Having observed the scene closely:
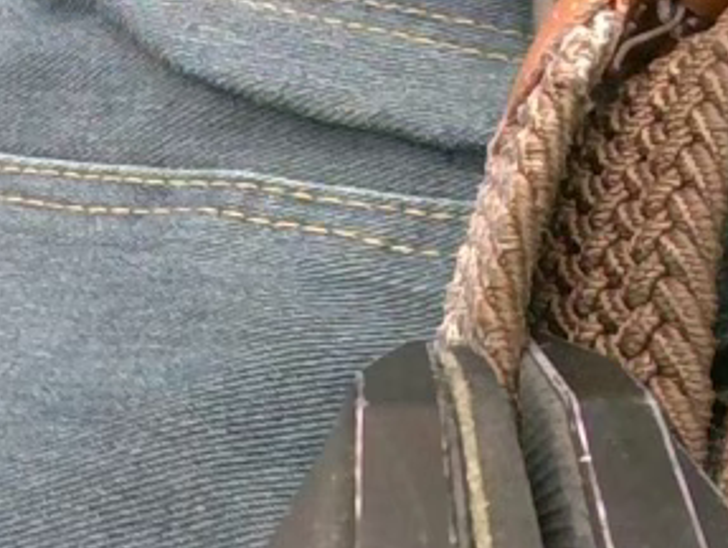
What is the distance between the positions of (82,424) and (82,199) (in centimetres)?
4.4

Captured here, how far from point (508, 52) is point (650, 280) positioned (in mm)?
65

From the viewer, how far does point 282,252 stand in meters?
0.14

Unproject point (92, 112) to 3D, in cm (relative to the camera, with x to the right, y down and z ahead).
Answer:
(-4.5, -2.6, 17.0)

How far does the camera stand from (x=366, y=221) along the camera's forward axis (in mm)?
138

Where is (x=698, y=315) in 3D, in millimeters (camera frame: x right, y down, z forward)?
(30, 4, 90)

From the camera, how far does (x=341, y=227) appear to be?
0.14 m

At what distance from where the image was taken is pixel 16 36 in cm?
18.7

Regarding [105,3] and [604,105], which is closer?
[604,105]

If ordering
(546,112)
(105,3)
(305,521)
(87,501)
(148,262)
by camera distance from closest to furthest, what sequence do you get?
(305,521), (546,112), (87,501), (148,262), (105,3)

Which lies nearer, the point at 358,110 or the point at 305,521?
the point at 305,521

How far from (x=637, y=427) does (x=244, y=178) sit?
91 millimetres

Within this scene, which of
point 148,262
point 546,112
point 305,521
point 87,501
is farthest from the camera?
point 148,262

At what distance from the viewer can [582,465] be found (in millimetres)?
67

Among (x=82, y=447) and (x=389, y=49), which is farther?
(x=389, y=49)

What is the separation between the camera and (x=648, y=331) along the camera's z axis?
90 mm

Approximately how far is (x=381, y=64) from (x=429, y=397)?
0.09 m

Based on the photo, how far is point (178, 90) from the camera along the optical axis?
6.57 inches

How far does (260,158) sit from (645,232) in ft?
0.24

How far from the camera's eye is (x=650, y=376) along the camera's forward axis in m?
0.09

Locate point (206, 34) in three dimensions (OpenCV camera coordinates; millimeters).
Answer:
(-25, -39, 168)

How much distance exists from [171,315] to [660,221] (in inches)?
2.76

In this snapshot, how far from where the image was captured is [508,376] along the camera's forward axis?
83mm
